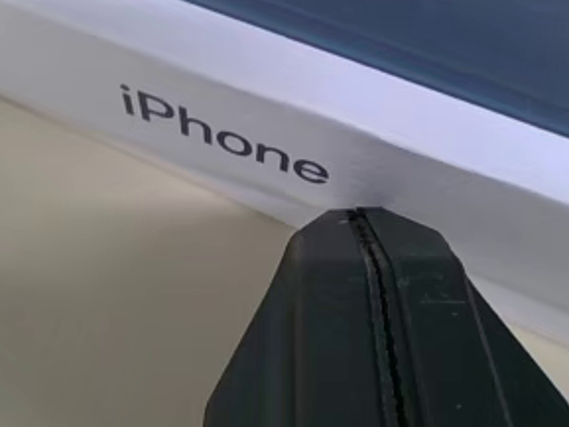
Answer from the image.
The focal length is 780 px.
**If I'm looking through this camera, how far away is the lid at pixel (306, 113)? No need to be exact.**
The lid at pixel (306, 113) appears at a camera distance of 8 cm.

**Is it the surface at (416, 288) or the surface at (262, 201) that's farther from the camera?**
Between the surface at (416, 288) and the surface at (262, 201), the one lying at greater depth is the surface at (262, 201).

**What is the depth value of the surface at (497, 164)? No need to be exact.**
The surface at (497, 164) appears at a camera distance of 8 cm.

**the depth at the surface at (321, 243)? No need to be exact.**
The surface at (321, 243) has a depth from the camera of 8 cm.

**What's the distance to the surface at (564, 241) from the camera position? No need to be exact.**
Relative to the camera, the surface at (564, 241) sits at a depth of 9 cm.

**From the camera, how far is the surface at (152, 83)? No need to be exact.**
From the lens, the surface at (152, 83) is about 9 cm away.

**camera to the surface at (260, 32) distance pls
No need to be exact.**
Relative to the camera, the surface at (260, 32) sits at a depth of 9 cm.

**How far apart, point to point, are the surface at (321, 243) and the surface at (497, 164)? No need to be exact.**
In the real scene, the surface at (321, 243) and the surface at (497, 164) are separated by 2 cm, point to point.

